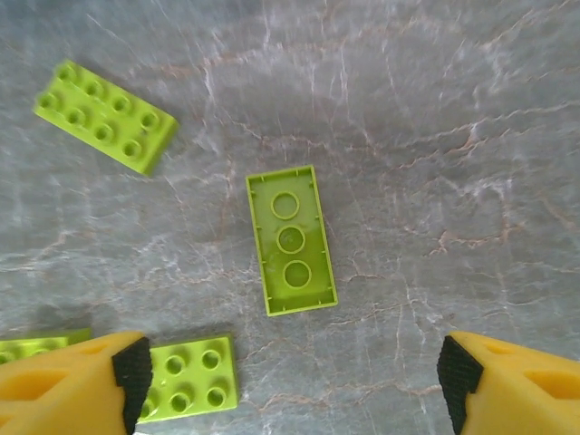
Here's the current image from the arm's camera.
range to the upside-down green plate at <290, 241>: 6.4 in
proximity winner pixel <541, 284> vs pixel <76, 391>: Pixel <76, 391>
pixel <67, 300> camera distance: 6.7 in
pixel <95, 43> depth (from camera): 7.3 in
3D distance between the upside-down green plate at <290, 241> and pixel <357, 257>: 1.4 in
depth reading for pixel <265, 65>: 7.2 in
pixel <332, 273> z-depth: 6.2 in
